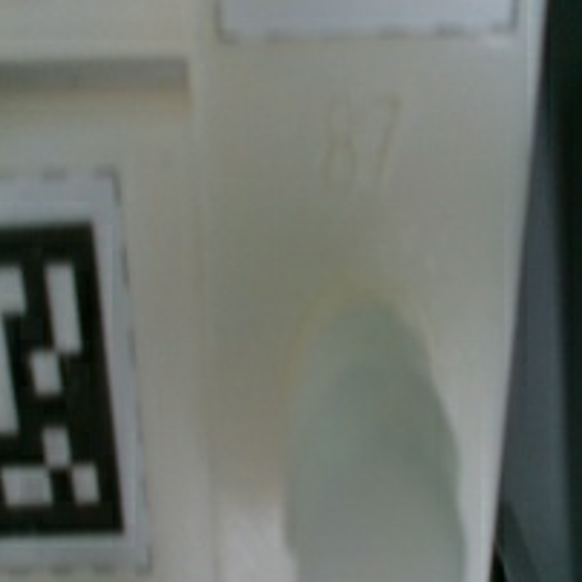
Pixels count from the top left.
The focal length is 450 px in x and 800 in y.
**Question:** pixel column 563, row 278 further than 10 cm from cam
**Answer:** yes

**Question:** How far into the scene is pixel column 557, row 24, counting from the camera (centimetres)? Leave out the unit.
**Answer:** 13.4

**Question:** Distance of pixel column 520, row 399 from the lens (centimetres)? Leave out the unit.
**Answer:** 15.9

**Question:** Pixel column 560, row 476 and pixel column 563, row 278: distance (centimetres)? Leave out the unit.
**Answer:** 4.4

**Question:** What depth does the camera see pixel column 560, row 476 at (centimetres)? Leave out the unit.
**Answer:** 16.5

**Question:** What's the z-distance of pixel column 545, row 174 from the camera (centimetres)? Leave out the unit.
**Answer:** 14.1

